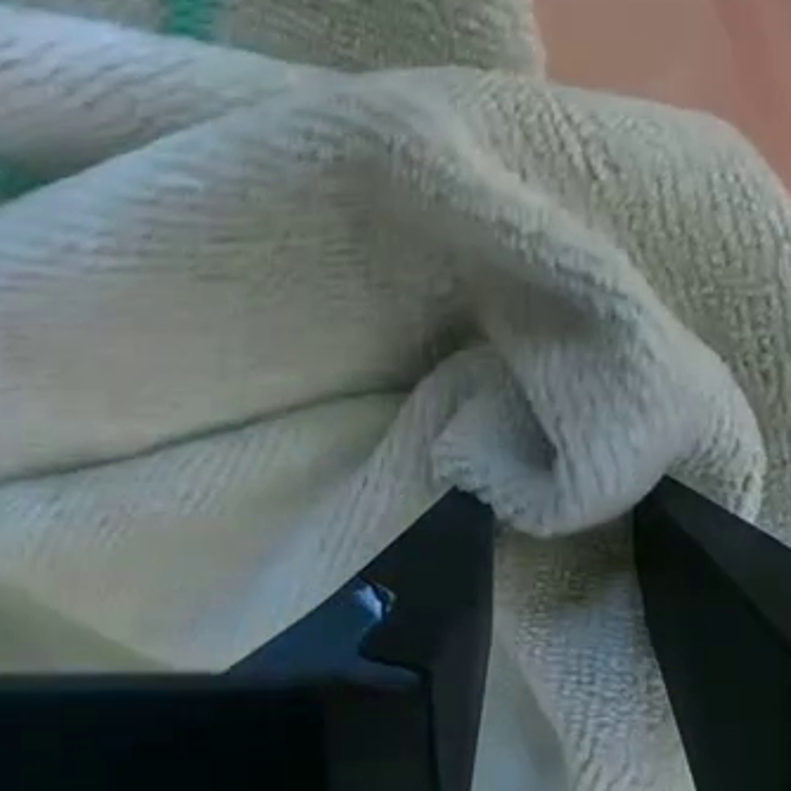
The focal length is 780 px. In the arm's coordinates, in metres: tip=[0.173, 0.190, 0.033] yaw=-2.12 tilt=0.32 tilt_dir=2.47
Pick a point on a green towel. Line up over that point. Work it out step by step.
Green towel: at (550, 448)
Where the gripper would land: (585, 519)
Gap right in the picture ≈ -0.006 m
Gap up in the picture ≈ 0.014 m
Picture right, in the arm's axes = (cos(yaw), sin(yaw)) = (cos(-2.12), sin(-2.12)) = (-0.522, -0.853)
Picture up, in the arm's axes = (-sin(yaw), cos(yaw)) = (0.853, -0.522)
Move = gap right * picture right + gap up * picture up = -0.006 * (-0.522, -0.853) + 0.014 * (0.853, -0.522) = (0.015, -0.002) m
Target = tip + move = (0.173, 0.190) + (0.015, -0.002) = (0.188, 0.188) m
Length of the move = sqrt(0.015^2 + (-0.002)^2) = 0.015 m
Lined up to begin with (within 0.02 m)? 0.015 < 0.02, so yes
